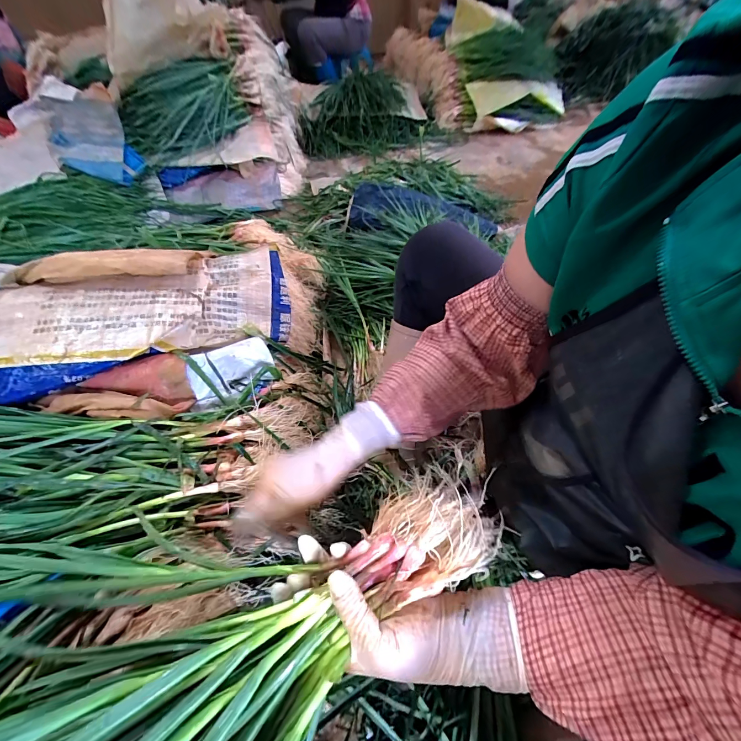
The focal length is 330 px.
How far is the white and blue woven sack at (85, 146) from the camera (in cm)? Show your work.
Edges: (40, 99), (144, 166)
Actual size ≈ 42.7 cm
Apparent size = √((144 − 40)² + (166 − 99)²) = 124 px
Depth = focal length × actual size / apparent size = 330 × 42.7 / 124 = 113.6 cm
